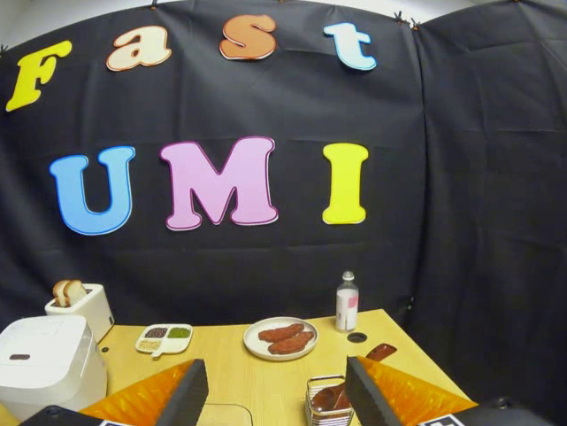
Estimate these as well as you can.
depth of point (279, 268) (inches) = 37.6
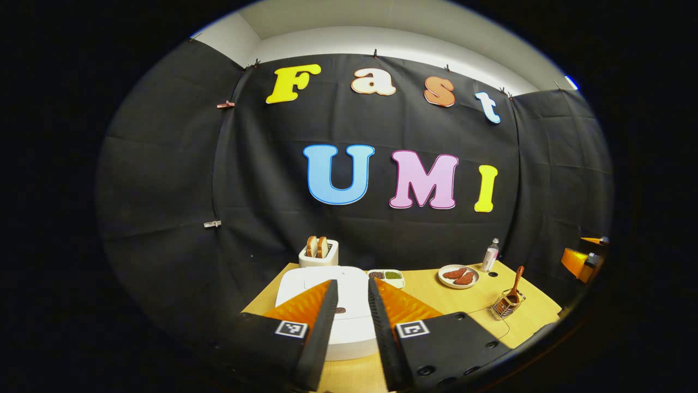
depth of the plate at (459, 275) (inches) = 22.8
